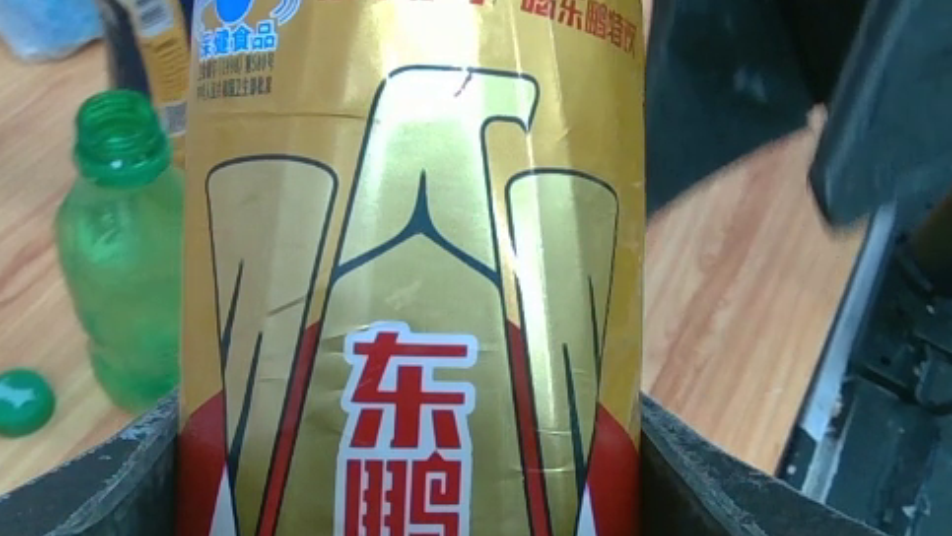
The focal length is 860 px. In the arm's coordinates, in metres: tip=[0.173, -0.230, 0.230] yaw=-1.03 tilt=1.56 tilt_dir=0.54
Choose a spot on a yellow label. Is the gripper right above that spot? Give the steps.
Yellow label: at (412, 217)
Spot straight below the gripper: (417, 395)
Offset right in the image ≈ -0.007 m
Offset up in the image ≈ -0.016 m, ignoring height (the point only appears above the landing spot because of the viewpoint)
Image right, in the arm's axes = (cos(yaw), sin(yaw)) = (cos(-1.03), sin(-1.03)) = (0.515, -0.857)
Image up, in the arm's axes = (-sin(yaw), cos(yaw)) = (0.857, 0.515)
Move = offset right × image right + offset up × image up = -0.007 × (0.515, -0.857) + (-0.016) × (0.857, 0.515) = (-0.017, -0.002) m
New position = tip + move = (0.173, -0.230) + (-0.017, -0.002) = (0.156, -0.232) m
Length of the move = √((-0.017)² + (-0.002)²) = 0.017 m
Lined up (within 0.02 m)? 0.017 < 0.02, so yes
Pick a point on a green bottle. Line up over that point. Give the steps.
Green bottle: at (123, 207)
Spot straight below the gripper: (417, 395)
Offset right in the image ≈ -0.091 m
Offset up in the image ≈ 0.120 m
Image right, in the arm's axes = (cos(yaw), sin(yaw)) = (cos(-1.03), sin(-1.03)) = (0.515, -0.857)
Image up, in the arm's axes = (-sin(yaw), cos(yaw)) = (0.857, 0.515)
Move = offset right × image right + offset up × image up = -0.091 × (0.515, -0.857) + 0.120 × (0.857, 0.515) = (0.056, 0.140) m
New position = tip + move = (0.173, -0.230) + (0.056, 0.140) = (0.229, -0.090) m
Length of the move = √(0.056² + 0.140²) = 0.151 m
Already lined up (within 0.02 m)? 0.151 ≥ 0.02, so no
